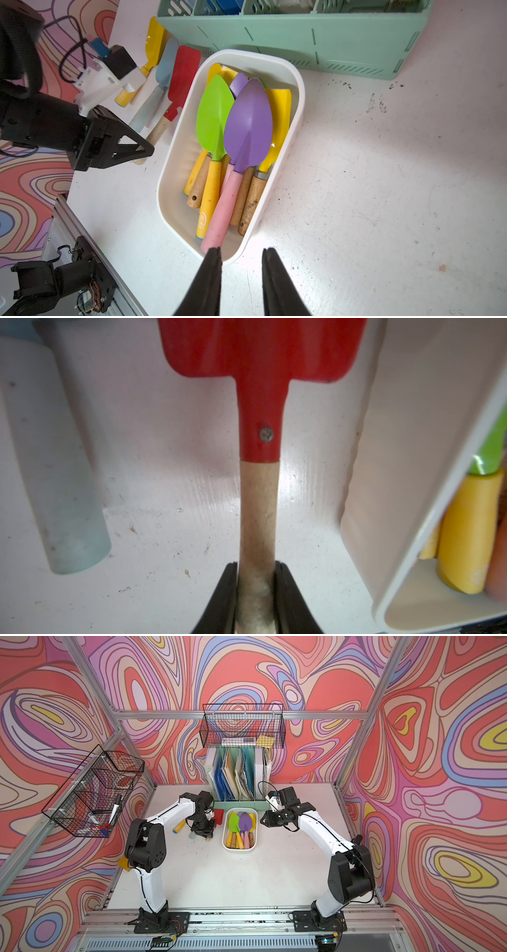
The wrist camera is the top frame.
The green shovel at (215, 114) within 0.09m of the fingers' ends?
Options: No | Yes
No
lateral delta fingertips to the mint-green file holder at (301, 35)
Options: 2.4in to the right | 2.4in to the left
2.4in to the right
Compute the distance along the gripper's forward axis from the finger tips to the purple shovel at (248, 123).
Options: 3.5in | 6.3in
6.3in
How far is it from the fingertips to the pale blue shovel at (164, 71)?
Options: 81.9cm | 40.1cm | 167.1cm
40.1cm
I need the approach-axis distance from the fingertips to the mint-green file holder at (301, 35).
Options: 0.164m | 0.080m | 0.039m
0.164m
